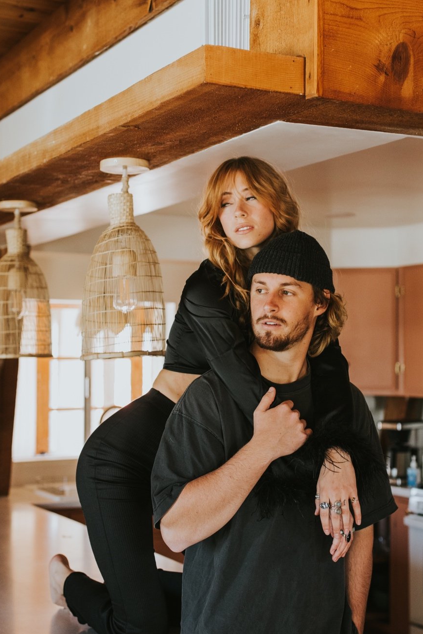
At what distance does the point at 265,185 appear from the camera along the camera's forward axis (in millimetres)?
2010

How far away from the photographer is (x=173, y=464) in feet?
5.70

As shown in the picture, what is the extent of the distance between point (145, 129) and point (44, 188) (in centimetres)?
94

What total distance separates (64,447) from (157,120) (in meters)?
4.14

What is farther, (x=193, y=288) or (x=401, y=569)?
(x=401, y=569)

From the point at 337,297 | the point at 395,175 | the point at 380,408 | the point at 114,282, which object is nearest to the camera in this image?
the point at 337,297

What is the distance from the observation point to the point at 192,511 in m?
1.65

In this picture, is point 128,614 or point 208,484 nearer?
point 208,484

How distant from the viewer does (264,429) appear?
167cm

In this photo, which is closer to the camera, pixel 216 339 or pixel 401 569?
pixel 216 339

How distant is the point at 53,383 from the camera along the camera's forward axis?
5911 mm

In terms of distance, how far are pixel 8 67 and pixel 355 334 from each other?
9.38ft

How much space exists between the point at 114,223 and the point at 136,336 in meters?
0.32

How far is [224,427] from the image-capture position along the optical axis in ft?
5.73

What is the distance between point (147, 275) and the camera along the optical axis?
2.38 metres

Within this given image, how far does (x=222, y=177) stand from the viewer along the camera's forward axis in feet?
6.72

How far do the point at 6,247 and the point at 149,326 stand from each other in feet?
7.35

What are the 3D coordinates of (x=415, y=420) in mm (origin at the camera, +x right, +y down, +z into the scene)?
(1285, 651, 5661)

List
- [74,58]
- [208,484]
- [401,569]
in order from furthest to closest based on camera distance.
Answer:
[401,569] → [74,58] → [208,484]

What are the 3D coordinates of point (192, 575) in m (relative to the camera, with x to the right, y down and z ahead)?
(-0.04, 0.51, 1.77)

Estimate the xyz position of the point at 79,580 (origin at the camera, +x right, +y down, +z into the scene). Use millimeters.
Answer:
(-325, 652, 2251)

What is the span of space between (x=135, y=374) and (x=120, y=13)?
3312 millimetres

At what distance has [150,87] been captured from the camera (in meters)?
1.84
